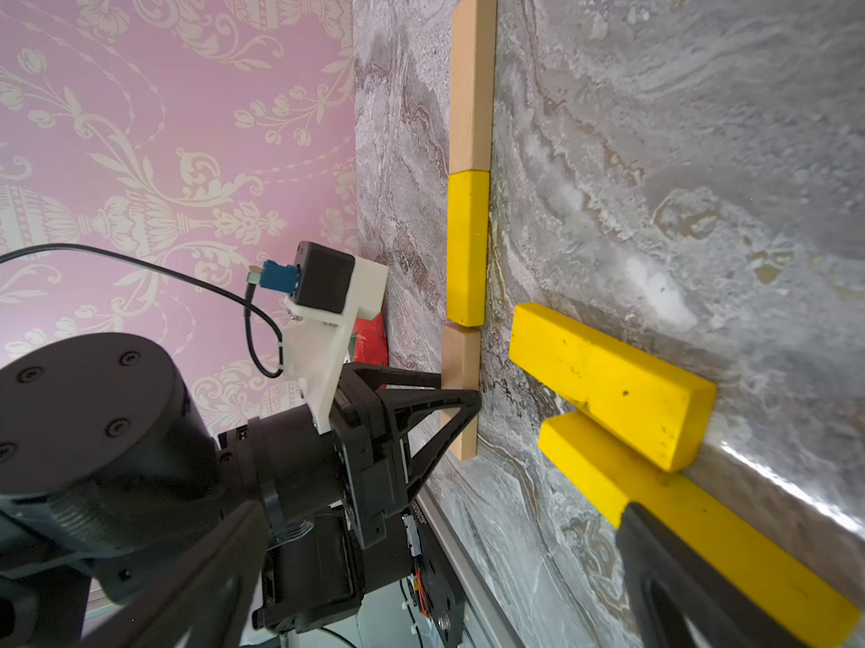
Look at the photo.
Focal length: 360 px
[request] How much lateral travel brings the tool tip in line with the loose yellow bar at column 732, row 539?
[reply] 88 mm to the right.
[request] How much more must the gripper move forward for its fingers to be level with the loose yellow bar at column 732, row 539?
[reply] 8 mm.
